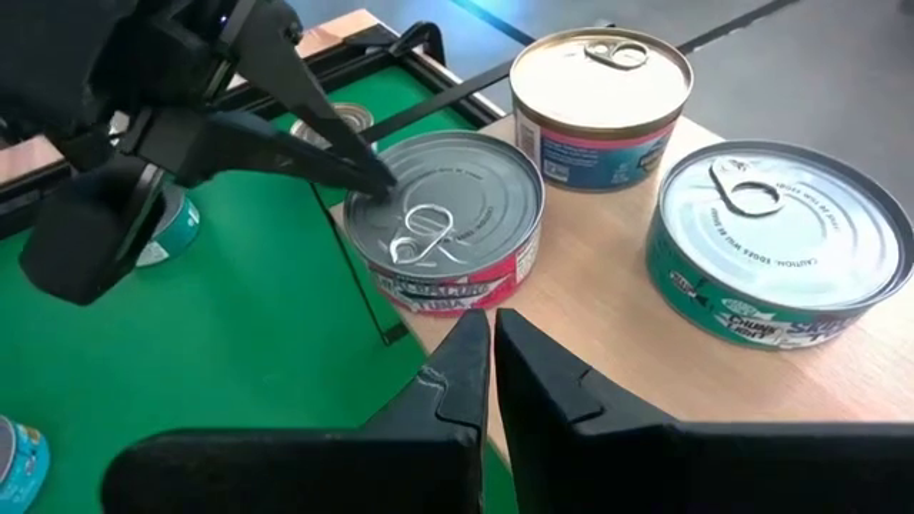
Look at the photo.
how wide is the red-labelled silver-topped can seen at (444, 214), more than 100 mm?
No
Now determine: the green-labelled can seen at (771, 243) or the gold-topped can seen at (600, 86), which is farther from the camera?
gold-topped can
